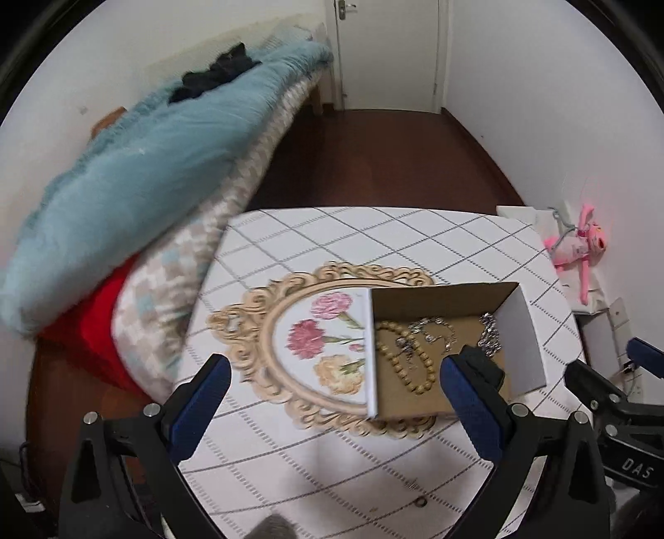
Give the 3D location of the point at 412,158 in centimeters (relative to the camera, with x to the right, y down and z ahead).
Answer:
(46.0, -72.0, 131.7)

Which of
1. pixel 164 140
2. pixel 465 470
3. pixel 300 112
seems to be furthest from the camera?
pixel 300 112

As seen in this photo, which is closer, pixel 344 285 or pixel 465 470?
pixel 465 470

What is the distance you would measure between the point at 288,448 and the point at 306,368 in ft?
0.306

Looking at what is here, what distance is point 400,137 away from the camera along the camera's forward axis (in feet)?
4.855

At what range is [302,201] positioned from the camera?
1.134 metres

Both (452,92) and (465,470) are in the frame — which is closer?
(465,470)

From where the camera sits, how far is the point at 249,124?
48.9cm

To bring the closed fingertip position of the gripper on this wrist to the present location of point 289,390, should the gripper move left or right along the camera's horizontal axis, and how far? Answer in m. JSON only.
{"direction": "left", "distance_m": 0.049}

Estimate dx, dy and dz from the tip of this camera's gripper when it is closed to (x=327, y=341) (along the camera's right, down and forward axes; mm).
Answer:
(-7, 34, 158)

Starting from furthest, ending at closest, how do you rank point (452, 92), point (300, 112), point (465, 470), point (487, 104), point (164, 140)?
point (300, 112)
point (452, 92)
point (487, 104)
point (164, 140)
point (465, 470)

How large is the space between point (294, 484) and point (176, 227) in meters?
0.430

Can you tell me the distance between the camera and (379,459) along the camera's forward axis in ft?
0.688

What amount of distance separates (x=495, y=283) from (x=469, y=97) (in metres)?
1.795

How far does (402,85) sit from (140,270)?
223.2cm

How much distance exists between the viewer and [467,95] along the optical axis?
1.254 m

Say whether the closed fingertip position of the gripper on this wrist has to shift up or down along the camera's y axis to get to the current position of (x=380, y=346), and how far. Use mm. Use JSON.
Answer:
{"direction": "down", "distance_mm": 37}

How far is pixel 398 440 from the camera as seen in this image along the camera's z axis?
0.719 feet

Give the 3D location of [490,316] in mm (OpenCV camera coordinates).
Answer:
(200, 45, 279)

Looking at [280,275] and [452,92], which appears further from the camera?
[452,92]

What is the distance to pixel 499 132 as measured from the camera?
1.031 meters

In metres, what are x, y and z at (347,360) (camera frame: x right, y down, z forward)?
(0.015, 0.088, 0.274)

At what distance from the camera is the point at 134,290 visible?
301 millimetres

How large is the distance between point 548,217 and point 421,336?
864 millimetres

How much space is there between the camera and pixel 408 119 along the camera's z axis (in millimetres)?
1683

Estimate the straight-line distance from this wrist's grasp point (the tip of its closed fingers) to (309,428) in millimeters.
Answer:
159

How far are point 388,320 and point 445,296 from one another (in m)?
0.072
